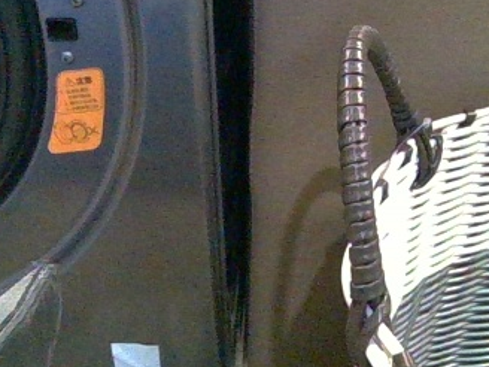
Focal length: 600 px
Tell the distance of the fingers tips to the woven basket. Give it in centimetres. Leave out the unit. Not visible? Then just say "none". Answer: 31.6
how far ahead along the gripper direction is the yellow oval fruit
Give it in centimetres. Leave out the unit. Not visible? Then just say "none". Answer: none
